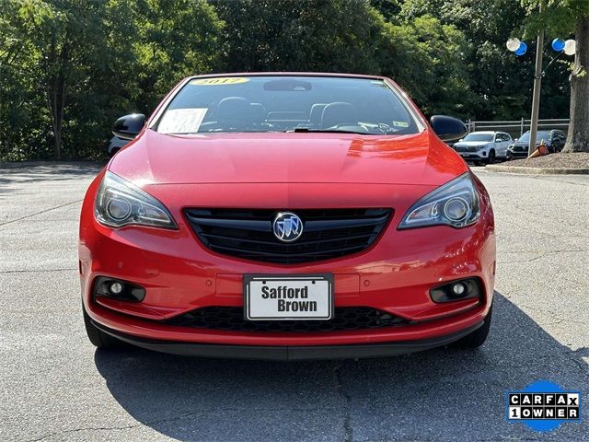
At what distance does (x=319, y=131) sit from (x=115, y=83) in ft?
83.2

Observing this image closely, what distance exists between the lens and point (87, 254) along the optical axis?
3000 millimetres

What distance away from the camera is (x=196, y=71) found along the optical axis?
30766mm

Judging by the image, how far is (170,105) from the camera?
429 centimetres

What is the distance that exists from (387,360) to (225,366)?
0.79m

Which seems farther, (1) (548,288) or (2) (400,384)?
(1) (548,288)

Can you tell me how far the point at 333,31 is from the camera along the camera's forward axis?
31.4 m

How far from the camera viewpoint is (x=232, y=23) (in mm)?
31672

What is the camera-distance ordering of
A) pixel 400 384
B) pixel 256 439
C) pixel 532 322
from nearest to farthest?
1. pixel 256 439
2. pixel 400 384
3. pixel 532 322

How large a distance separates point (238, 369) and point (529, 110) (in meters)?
46.3

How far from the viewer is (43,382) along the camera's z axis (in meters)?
3.13

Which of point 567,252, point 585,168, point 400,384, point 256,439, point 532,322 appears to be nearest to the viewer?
point 256,439

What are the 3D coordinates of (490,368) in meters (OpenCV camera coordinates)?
(0.92, 0.70, 3.27)

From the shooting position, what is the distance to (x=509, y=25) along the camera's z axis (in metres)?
45.5

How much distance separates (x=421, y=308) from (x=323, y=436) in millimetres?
663

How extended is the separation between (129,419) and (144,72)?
27.2 metres

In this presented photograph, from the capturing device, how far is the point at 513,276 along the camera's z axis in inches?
203

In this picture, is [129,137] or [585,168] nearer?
[129,137]

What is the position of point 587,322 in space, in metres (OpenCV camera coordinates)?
(1.69, 0.59, 3.99)

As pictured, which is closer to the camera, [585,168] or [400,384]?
[400,384]

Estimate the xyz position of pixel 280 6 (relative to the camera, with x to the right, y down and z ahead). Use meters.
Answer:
(-0.65, -9.72, 31.52)

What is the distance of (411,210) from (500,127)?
39098 mm

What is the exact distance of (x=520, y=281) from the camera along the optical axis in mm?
5020
